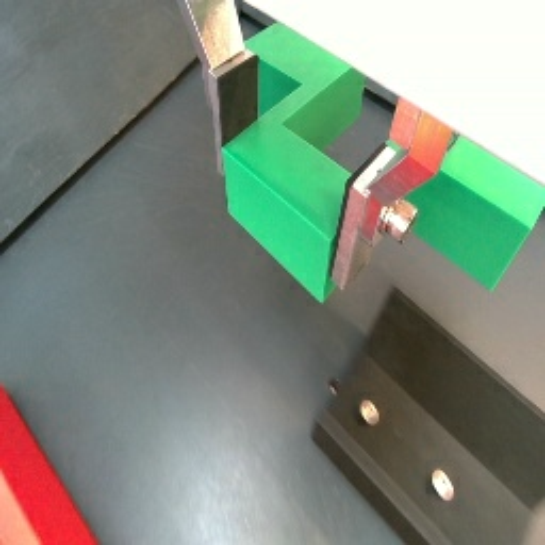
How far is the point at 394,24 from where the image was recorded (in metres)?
0.066

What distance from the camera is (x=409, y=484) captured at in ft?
0.659

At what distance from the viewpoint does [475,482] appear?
0.654ft

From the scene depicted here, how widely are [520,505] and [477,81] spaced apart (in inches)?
8.49

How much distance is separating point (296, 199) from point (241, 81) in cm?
5.0

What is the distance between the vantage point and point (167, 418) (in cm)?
22.9

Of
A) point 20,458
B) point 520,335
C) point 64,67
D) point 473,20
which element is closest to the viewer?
point 473,20

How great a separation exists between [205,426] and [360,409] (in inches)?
4.07

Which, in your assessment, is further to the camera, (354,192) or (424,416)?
(424,416)

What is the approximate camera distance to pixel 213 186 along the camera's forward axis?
11.88 inches

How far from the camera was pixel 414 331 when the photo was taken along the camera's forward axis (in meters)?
0.211

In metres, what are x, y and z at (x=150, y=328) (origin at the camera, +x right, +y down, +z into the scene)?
(-0.088, 0.031, 0.254)

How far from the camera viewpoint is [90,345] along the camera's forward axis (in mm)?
251

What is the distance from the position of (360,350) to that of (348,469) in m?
0.066

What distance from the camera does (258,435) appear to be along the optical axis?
0.222 m

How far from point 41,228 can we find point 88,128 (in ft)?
0.264

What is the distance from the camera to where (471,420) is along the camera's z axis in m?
0.201

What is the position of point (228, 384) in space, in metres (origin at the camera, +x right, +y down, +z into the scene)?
(-0.026, 0.058, 0.236)

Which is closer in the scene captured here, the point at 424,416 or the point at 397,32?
the point at 397,32

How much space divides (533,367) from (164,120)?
1.146 ft

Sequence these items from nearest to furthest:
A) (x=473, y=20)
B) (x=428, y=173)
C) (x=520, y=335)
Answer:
1. (x=473, y=20)
2. (x=428, y=173)
3. (x=520, y=335)

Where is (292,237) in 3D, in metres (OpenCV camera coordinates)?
(0.012, -0.012, 0.145)

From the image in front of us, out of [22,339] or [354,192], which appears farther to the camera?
[22,339]
